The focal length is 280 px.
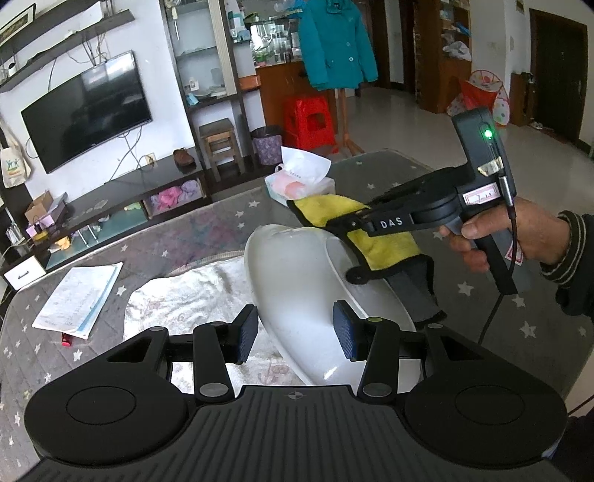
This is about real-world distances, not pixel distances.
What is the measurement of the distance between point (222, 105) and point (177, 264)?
6.512 ft

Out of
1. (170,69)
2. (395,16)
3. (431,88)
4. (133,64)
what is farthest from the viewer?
(395,16)

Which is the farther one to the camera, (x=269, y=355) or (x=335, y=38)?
(x=335, y=38)

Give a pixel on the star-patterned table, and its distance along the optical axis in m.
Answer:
(520, 326), 0.285 m

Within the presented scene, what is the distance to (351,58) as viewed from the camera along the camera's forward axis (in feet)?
4.95

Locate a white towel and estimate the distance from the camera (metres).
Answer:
(193,297), 0.424 metres

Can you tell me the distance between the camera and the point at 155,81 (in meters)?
1.73

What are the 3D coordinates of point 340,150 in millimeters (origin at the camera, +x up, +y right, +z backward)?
(812, 393, -2326)

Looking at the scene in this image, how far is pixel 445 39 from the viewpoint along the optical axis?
2711mm

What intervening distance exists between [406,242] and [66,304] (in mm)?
606

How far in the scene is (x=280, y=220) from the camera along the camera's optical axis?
54.4 cm

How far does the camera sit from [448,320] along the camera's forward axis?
32.5cm

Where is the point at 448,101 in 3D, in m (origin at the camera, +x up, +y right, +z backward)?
(2.030, 2.169, -3.149)

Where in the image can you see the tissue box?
[297,185]

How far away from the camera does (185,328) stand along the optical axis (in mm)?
375

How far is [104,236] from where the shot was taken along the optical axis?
68.04 inches

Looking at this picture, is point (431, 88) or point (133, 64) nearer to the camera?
point (133, 64)

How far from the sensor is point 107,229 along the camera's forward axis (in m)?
1.76

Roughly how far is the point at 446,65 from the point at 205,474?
4260 mm

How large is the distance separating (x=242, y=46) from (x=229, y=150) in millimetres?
885

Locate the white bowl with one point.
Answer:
[297,282]
